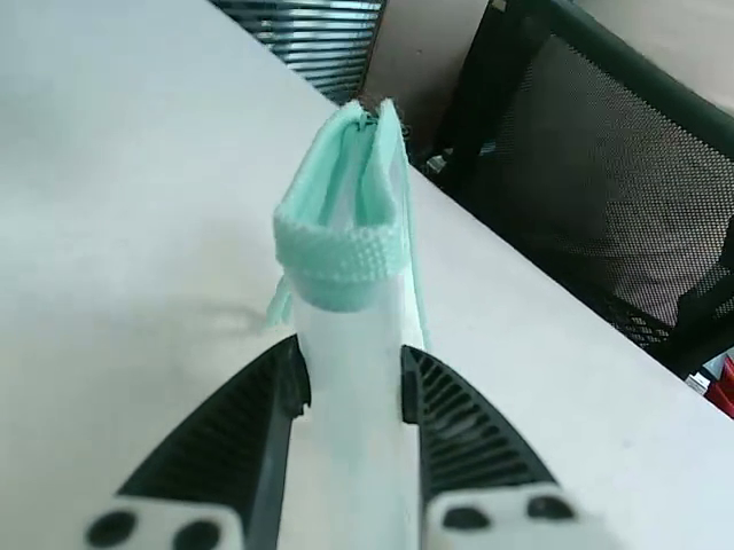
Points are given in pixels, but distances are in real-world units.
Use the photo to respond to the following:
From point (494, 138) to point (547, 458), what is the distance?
0.552 m

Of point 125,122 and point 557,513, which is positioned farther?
point 125,122

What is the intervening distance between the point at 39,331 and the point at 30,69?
241mm

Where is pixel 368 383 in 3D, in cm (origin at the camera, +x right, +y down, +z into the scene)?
(-0.2, 2.8, 13.2)

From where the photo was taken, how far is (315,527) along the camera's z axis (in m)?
0.254

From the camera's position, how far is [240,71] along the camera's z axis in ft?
1.663

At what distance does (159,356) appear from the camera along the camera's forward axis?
0.281 metres

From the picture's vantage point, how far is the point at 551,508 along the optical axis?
77 mm

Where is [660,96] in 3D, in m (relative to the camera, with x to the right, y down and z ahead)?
(0.319, -0.202, 0.585)

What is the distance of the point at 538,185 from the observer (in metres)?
0.742

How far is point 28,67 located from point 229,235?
0.210 m

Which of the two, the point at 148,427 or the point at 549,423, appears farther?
the point at 549,423

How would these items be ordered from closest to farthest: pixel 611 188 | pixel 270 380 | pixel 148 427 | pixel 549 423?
pixel 270 380
pixel 148 427
pixel 549 423
pixel 611 188

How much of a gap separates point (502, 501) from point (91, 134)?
15.40 inches

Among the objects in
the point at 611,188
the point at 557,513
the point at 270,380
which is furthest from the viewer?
the point at 611,188

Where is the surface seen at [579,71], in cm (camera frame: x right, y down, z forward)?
(24.7, -24.9, 63.3)

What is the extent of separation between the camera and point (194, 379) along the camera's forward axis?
28.0cm

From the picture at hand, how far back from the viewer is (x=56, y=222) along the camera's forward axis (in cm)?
31.1

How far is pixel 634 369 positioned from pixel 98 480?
399 mm

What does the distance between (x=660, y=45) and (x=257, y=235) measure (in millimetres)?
538

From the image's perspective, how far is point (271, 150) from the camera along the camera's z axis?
0.442 metres

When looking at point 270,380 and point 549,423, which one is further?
point 549,423

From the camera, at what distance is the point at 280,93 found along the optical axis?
1.668 feet
